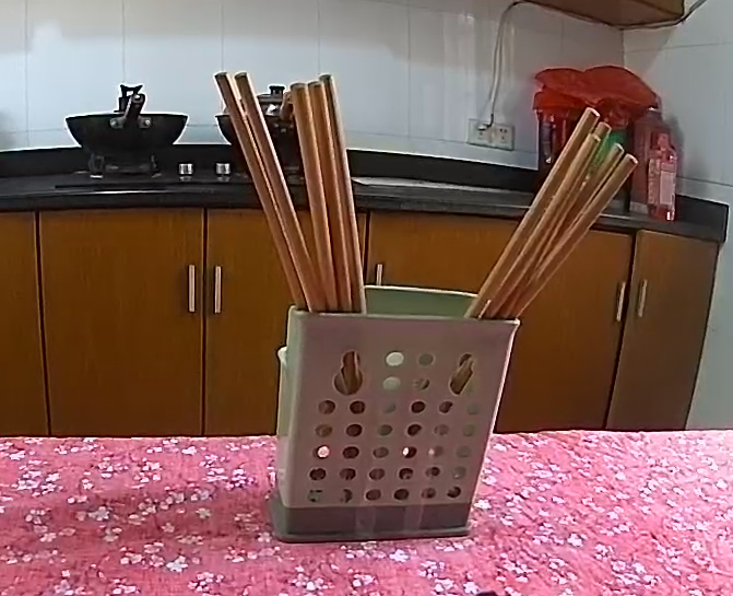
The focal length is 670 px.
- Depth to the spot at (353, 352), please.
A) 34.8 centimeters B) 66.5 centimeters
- A)
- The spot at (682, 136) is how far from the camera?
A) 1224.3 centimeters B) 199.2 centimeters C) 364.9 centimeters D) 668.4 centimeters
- B)
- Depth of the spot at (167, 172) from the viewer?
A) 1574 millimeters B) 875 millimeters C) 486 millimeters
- A)
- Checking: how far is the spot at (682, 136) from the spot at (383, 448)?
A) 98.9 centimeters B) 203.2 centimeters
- B)
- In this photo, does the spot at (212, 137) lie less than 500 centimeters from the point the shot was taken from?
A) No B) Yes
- B)
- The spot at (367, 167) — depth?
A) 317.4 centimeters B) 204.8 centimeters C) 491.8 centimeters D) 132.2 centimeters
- B)
